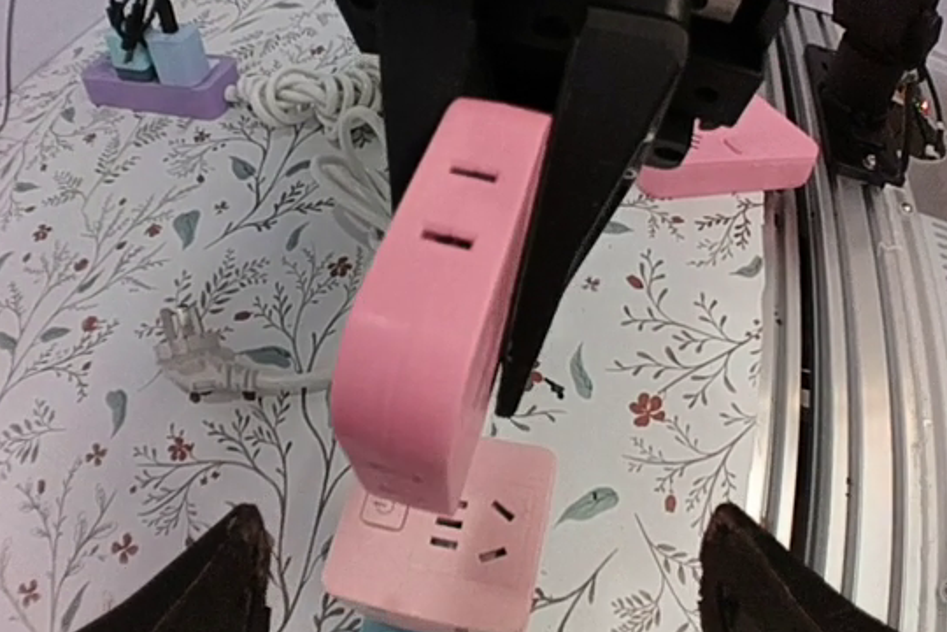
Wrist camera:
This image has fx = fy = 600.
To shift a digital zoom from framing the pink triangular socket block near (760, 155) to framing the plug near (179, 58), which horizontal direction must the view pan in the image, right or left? left
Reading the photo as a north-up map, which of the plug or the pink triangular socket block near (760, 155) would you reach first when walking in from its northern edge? the plug
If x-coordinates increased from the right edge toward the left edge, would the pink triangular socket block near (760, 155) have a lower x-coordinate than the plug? yes
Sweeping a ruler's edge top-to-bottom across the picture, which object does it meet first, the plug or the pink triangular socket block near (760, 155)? the plug
